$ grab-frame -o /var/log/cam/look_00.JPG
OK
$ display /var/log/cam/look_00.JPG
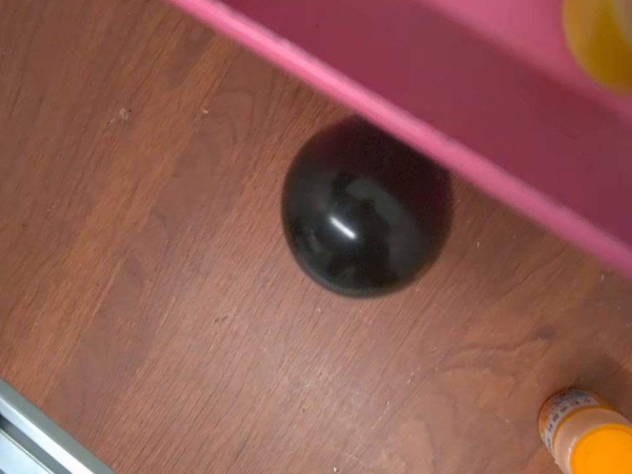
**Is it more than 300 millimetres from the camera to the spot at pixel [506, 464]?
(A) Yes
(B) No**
B

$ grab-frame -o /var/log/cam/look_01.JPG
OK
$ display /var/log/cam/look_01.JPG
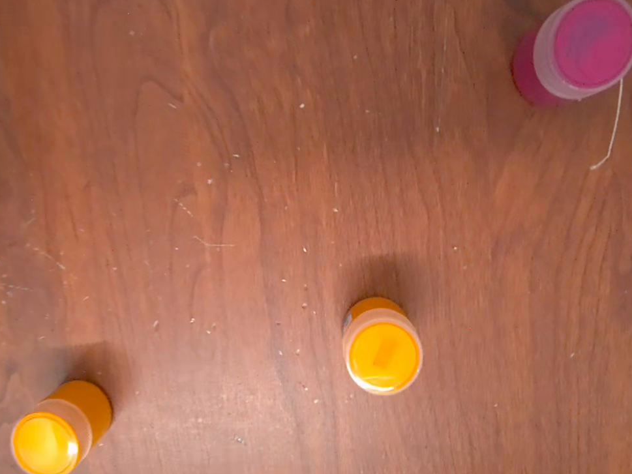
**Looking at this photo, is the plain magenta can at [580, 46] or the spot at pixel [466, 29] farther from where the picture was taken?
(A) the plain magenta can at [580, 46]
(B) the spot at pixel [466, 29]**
B

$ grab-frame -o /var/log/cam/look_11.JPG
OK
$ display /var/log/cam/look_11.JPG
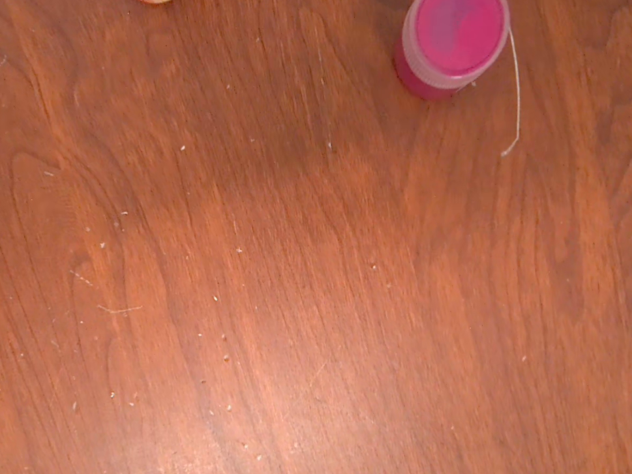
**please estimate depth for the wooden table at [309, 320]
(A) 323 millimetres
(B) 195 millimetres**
B

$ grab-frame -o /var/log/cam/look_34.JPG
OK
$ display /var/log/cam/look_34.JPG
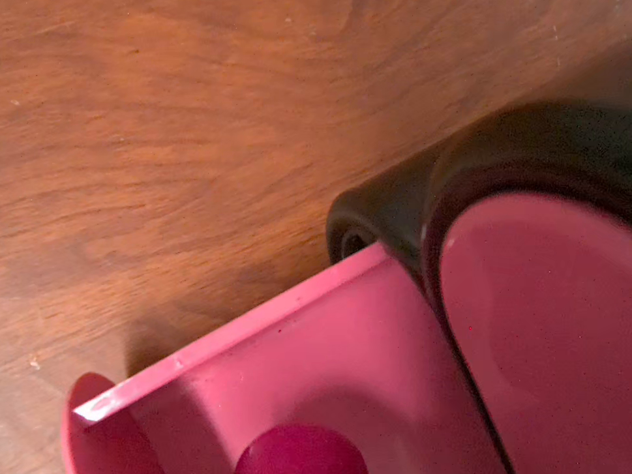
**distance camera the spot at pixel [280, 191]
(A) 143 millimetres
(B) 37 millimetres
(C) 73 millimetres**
A

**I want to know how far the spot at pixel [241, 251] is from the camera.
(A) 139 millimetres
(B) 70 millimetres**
A

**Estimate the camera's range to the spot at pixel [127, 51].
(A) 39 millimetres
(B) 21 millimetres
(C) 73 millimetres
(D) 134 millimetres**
D

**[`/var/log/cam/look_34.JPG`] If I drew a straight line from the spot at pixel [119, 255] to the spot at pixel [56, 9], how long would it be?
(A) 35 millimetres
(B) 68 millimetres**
B

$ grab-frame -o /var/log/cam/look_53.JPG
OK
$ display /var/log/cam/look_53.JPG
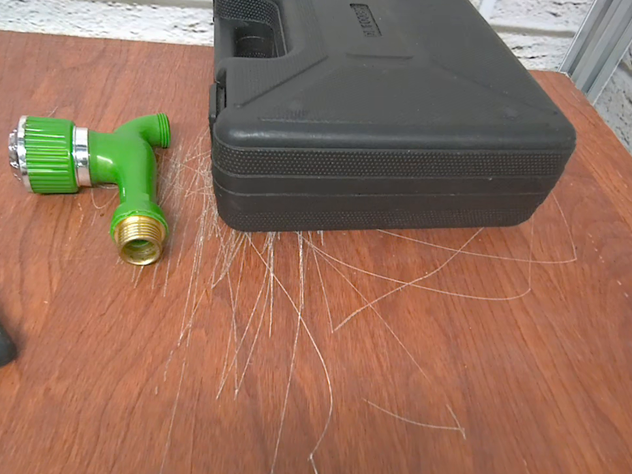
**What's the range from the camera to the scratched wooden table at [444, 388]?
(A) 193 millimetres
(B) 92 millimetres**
A

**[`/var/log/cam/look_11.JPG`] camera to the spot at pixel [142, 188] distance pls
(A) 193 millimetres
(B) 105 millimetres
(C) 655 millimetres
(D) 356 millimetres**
A

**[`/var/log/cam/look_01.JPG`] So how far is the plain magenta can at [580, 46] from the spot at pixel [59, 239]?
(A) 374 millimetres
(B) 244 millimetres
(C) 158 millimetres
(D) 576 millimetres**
B

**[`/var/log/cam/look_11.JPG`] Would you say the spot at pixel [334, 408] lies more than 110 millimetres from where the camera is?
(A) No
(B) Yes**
B

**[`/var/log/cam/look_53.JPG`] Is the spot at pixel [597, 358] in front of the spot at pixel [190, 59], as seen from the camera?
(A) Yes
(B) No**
A

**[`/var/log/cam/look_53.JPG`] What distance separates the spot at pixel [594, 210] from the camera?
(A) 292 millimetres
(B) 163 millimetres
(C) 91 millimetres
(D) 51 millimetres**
A

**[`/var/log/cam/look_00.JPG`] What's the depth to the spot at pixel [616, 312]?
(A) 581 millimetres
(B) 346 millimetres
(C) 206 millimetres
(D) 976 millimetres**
C

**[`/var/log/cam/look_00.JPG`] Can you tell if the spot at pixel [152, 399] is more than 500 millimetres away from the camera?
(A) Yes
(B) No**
B

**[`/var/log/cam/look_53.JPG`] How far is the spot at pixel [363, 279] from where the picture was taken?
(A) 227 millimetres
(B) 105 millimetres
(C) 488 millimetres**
A

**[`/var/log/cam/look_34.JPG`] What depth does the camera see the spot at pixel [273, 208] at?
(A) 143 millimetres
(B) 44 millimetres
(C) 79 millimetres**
A

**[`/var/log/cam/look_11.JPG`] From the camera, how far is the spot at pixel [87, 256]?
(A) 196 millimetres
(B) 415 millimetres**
A

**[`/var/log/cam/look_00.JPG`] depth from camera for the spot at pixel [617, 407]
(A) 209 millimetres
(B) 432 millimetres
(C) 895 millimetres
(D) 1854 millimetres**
A

